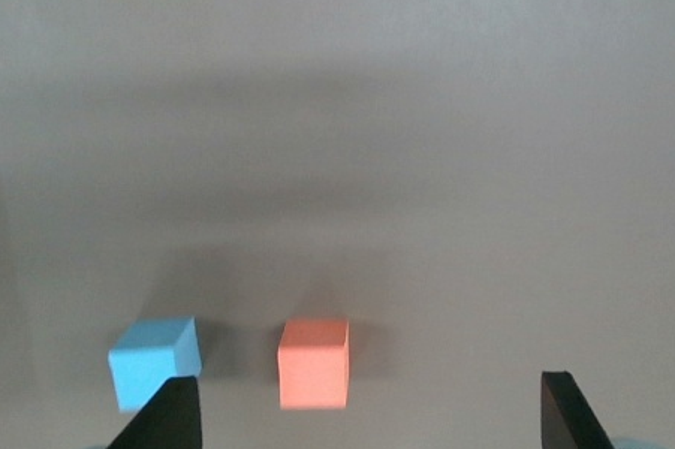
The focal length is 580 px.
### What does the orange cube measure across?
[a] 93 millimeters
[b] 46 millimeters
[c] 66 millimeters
[c] 66 millimeters

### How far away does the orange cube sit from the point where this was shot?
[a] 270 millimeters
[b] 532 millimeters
[b] 532 millimeters

